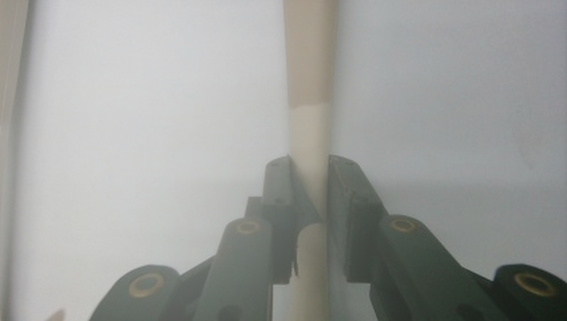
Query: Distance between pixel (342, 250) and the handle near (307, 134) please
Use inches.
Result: My estimate is 1.4 inches.
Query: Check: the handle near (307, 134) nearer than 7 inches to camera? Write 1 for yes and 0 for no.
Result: 1
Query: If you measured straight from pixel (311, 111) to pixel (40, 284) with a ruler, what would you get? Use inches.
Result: My estimate is 6.5 inches.
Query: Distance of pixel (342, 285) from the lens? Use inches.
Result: Maybe 3.9 inches.
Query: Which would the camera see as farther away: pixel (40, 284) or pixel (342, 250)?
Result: Pixel (40, 284).
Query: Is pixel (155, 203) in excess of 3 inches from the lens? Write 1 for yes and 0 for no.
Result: 1
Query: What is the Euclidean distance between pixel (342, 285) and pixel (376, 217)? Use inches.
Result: About 1.6 inches, straight-line.
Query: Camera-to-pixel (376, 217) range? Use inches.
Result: Its depth is about 2.8 inches.
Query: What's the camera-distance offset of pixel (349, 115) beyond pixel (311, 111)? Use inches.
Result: 1.1 inches more distance.
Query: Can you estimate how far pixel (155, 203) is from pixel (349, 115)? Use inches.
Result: Best guess: 3.8 inches.
